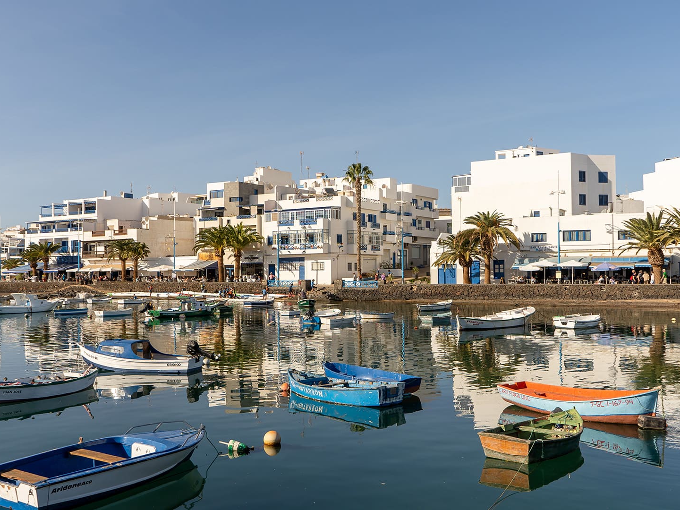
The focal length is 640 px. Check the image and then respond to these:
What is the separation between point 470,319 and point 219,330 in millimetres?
19674

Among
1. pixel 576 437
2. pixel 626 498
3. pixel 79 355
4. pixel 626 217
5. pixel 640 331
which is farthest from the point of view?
pixel 626 217

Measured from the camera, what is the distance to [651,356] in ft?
115

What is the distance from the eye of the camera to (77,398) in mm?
25426

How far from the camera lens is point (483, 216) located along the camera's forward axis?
73.0 metres

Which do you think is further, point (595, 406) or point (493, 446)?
point (595, 406)

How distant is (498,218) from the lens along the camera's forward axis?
7377cm

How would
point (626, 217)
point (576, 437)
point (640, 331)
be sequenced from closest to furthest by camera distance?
point (576, 437) < point (640, 331) < point (626, 217)

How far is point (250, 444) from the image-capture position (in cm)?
1891

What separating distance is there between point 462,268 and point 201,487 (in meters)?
65.4

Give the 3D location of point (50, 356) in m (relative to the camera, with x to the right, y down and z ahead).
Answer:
(-17.03, 5.99, 37.08)

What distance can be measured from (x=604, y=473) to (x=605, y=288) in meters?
55.1

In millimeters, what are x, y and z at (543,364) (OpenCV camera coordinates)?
(10420, 5614, 33210)

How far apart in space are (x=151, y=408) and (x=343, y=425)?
7563mm

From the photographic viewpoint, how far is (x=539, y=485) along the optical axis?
52.2 feet

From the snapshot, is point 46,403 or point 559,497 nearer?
point 559,497

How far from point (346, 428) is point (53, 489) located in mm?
9954

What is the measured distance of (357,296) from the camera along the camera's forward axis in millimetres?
78928

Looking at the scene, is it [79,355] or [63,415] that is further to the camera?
[79,355]

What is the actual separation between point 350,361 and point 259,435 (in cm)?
1528

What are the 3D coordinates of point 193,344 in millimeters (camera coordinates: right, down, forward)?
(-7130, 4367, 30982)

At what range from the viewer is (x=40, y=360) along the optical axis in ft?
118

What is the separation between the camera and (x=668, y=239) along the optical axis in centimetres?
6450
